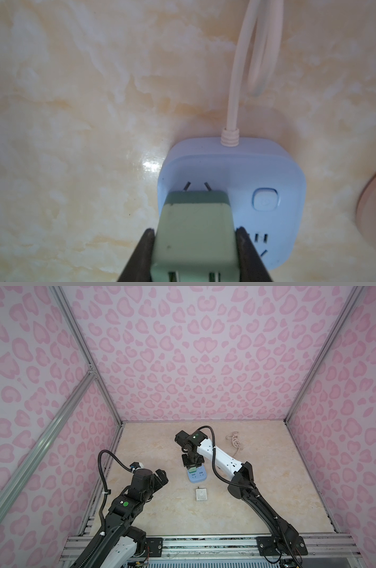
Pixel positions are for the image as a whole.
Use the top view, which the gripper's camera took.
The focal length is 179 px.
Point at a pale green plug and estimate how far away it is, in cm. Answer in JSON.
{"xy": [197, 235], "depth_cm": 8.4}
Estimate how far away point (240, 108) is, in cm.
12.4
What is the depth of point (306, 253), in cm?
17.3
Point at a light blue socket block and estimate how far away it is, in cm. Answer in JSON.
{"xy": [243, 166], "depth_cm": 10.7}
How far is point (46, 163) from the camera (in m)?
0.149
